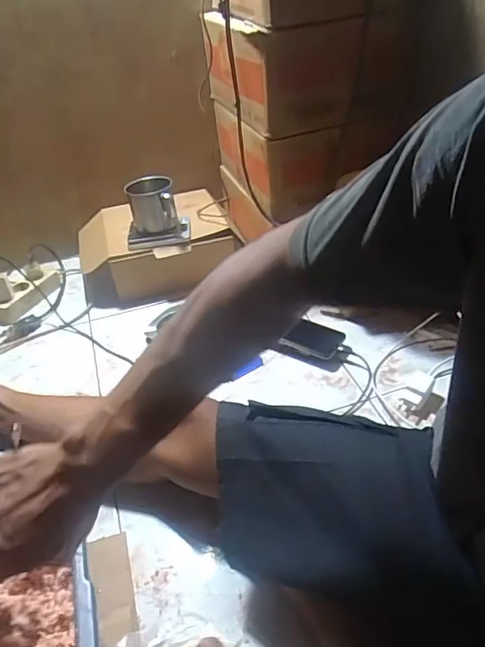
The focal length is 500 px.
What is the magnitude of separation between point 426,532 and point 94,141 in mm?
1127

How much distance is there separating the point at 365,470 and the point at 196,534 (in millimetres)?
232

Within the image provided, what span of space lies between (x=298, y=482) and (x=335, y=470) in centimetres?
4.2

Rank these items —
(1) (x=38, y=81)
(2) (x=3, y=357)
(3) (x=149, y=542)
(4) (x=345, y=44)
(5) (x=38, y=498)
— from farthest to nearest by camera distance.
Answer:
(1) (x=38, y=81)
(2) (x=3, y=357)
(4) (x=345, y=44)
(3) (x=149, y=542)
(5) (x=38, y=498)

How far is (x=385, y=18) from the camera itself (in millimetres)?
796

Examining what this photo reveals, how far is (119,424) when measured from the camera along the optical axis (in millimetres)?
376

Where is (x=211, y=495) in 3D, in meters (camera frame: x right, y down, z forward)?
(-0.038, 0.207, 0.602)

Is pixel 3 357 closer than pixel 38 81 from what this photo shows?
Yes

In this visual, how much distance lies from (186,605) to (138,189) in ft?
2.376

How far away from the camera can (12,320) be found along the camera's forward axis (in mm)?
1013

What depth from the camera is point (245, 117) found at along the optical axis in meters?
0.904

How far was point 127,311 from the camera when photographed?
1031mm

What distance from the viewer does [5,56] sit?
102.4cm

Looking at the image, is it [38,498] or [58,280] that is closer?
[38,498]

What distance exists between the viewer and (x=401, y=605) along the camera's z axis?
0.442 m

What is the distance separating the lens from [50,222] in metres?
1.205

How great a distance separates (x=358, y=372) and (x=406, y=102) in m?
0.509

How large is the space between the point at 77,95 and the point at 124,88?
107 millimetres

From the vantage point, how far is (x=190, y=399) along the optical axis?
40.4 centimetres

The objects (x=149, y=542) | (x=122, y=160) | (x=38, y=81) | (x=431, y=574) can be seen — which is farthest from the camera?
(x=122, y=160)

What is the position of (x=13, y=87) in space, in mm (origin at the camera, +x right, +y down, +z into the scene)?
(-482, -496, 1062)

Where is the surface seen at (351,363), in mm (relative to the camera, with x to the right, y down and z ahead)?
(186, 69, 859)

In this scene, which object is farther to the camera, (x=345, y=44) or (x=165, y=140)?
(x=165, y=140)
